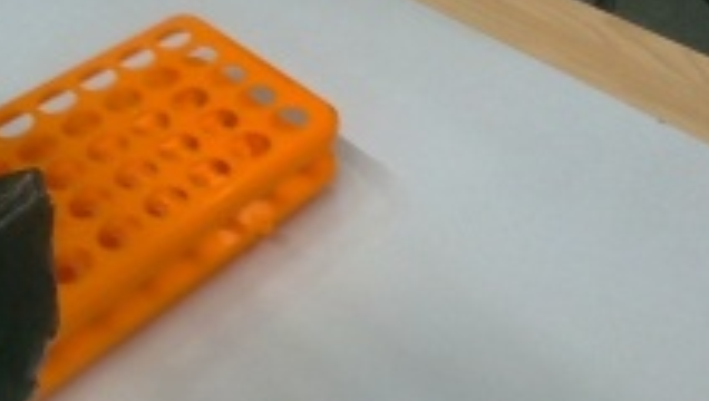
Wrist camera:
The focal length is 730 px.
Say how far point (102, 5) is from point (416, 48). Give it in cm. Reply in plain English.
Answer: Straight line: 21.3 cm.
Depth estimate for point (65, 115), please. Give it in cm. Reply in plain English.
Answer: About 32.9 cm.
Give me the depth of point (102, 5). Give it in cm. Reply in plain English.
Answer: About 47.3 cm.
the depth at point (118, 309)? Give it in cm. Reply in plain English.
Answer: It's 29.4 cm away.
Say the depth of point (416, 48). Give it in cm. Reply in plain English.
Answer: Looks like 43.5 cm.
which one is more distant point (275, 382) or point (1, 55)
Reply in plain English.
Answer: It's point (1, 55).
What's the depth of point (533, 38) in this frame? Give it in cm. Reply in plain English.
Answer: About 47.2 cm.
